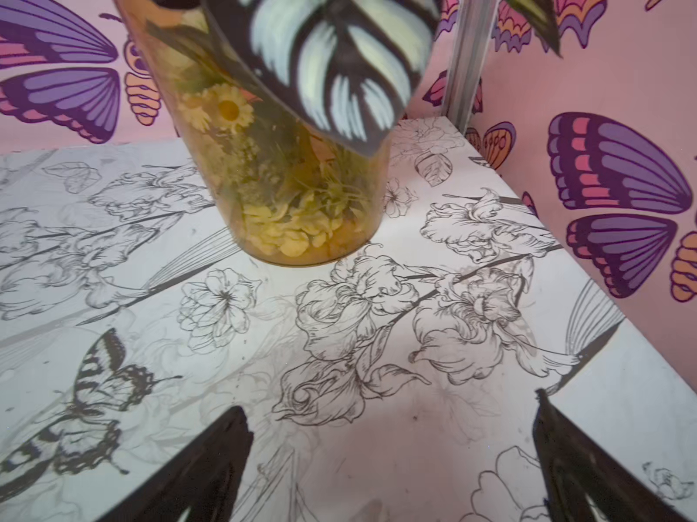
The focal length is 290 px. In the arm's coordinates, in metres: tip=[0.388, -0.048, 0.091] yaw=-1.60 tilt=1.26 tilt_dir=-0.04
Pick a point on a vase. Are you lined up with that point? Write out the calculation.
Vase: pixel (286, 181)
Where the gripper would land, going straight down: (383, 480)
Gap right in the image ≈ -0.070 m
Gap up in the image ≈ 0.135 m
Image right, in the arm's axes = (cos(yaw), sin(yaw)) = (cos(-1.60), sin(-1.60)) = (-0.029, -1.000)
Image up, in the arm's axes = (-sin(yaw), cos(yaw)) = (1.000, -0.029)
Move = gap right × image right + gap up × image up = -0.070 × (-0.029, -1.000) + 0.135 × (1.000, -0.029) = (0.137, 0.066) m
Goal = tip + move = (0.388, -0.048) + (0.137, 0.066) = (0.525, 0.018) m
Distance to move = √(0.137² + 0.066²) = 0.152 m
Lined up (within 0.02 m)? 0.152 ≥ 0.02, so no
